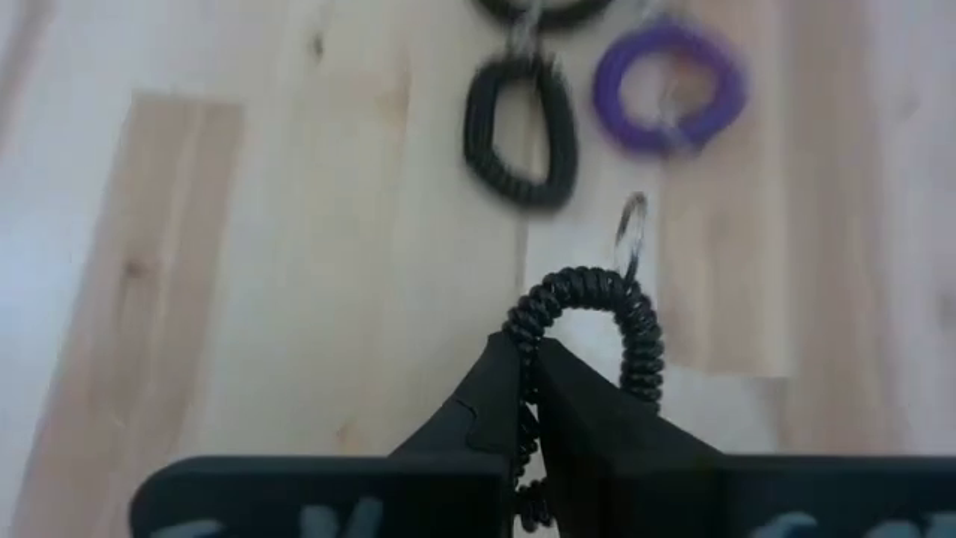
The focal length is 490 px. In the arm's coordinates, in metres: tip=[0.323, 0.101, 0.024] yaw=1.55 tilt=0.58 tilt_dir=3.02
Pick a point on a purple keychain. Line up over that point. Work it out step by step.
Purple keychain: at (668, 36)
Where the gripper would land: (504, 362)
Gap right in the picture ≈ 0.060 m
Gap up in the picture ≈ 0.112 m
Picture right, in the arm's axes = (cos(yaw), sin(yaw)) = (cos(1.55), sin(1.55)) = (0.021, 1.000)
Picture up, in the arm's axes = (-sin(yaw), cos(yaw)) = (-1.000, 0.021)
Move = gap right * picture right + gap up * picture up = 0.060 * (0.021, 1.000) + 0.112 * (-1.000, 0.021) = (-0.111, 0.062) m
New position = tip + move = (0.323, 0.101) + (-0.111, 0.062) = (0.212, 0.163) m
Distance to move = sqrt((-0.111)^2 + 0.062^2) = 0.127 m
Already lined up (within 0.02 m)? 0.127 >= 0.02, so no
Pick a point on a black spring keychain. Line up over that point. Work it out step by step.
Black spring keychain: at (523, 65)
Where the gripper would land: (504, 362)
Gap right in the picture ≈ 0.007 m
Gap up in the picture ≈ 0.098 m
Picture right, in the arm's axes = (cos(yaw), sin(yaw)) = (cos(1.55), sin(1.55)) = (0.021, 1.000)
Picture up, in the arm's axes = (-sin(yaw), cos(yaw)) = (-1.000, 0.021)
Move = gap right * picture right + gap up * picture up = 0.007 * (0.021, 1.000) + 0.098 * (-1.000, 0.021) = (-0.098, 0.009) m
New position = tip + move = (0.323, 0.101) + (-0.098, 0.009) = (0.225, 0.110) m
Distance to move = sqrt((-0.098)^2 + 0.009^2) = 0.098 m
Already lined up (within 0.02 m)? 0.098 >= 0.02, so no
